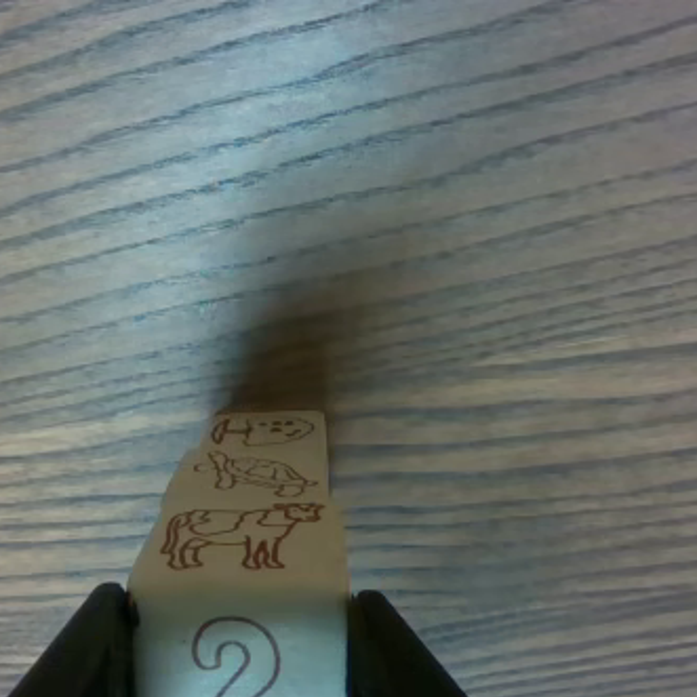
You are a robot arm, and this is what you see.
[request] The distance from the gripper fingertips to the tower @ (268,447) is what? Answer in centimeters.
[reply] About 5.7 cm from the tower @ (268,447).
